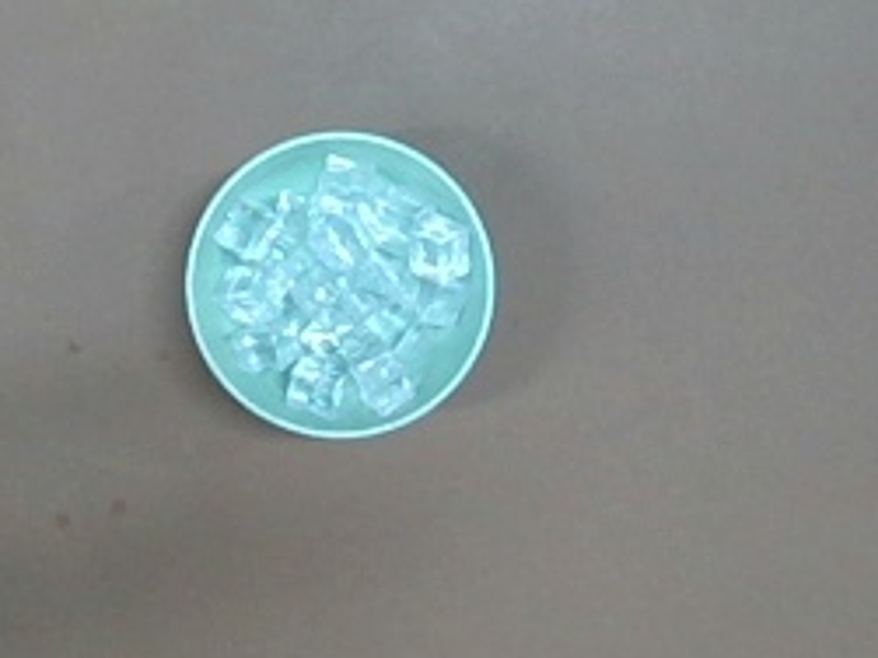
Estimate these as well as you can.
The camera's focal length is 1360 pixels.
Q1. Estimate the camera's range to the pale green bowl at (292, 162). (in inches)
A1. 23.6 inches from the camera.

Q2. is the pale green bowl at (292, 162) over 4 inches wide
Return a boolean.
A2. True

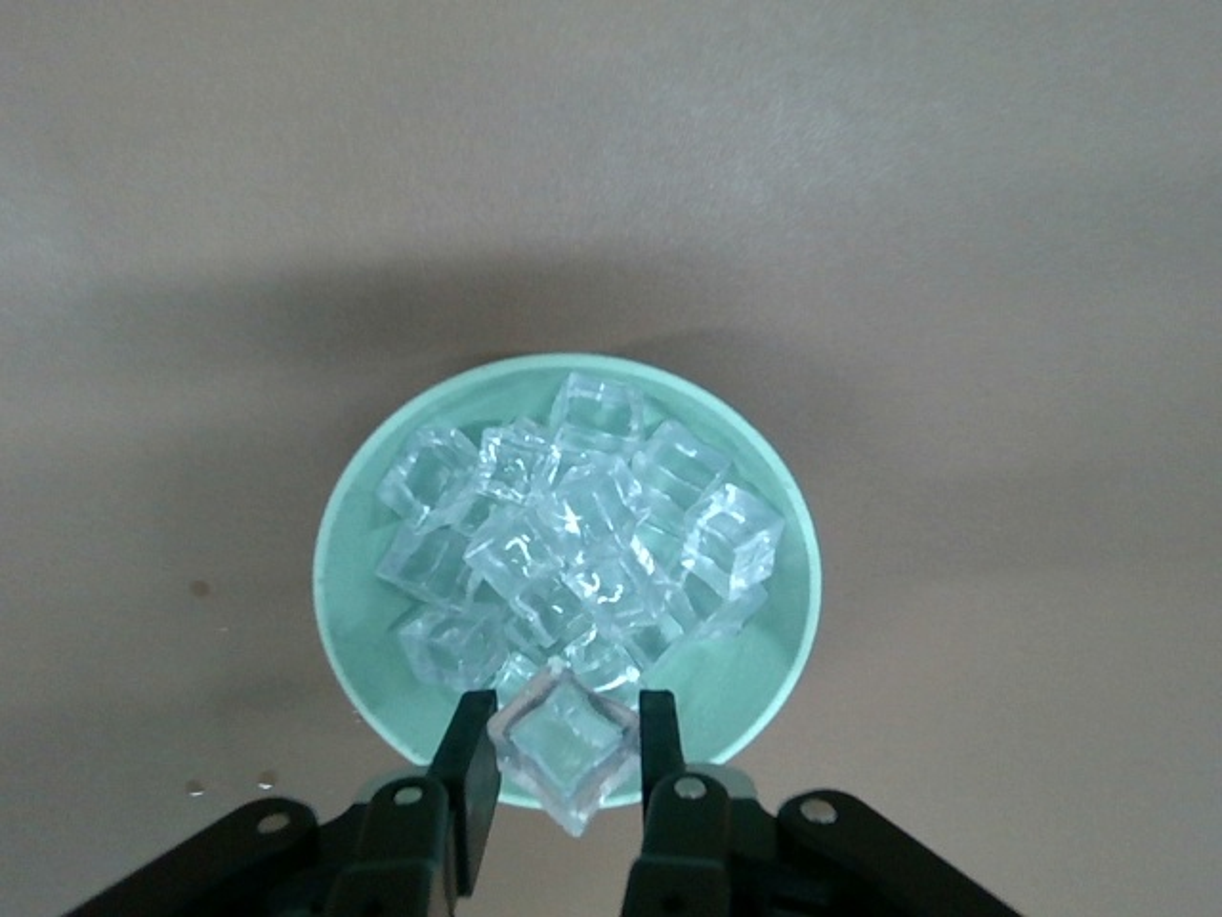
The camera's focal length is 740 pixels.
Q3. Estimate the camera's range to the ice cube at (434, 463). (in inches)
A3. 7.9 inches from the camera.

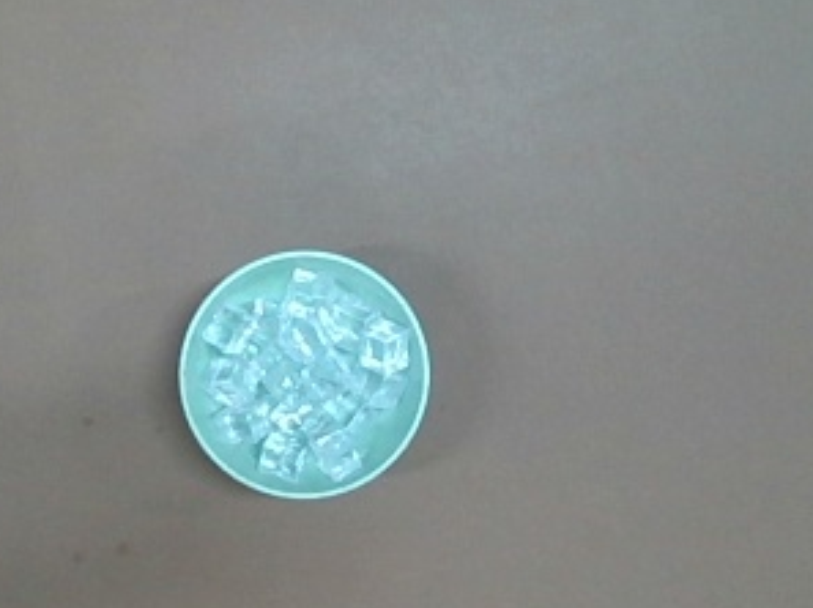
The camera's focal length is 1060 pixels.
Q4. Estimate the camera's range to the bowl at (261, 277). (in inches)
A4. 22.6 inches from the camera.

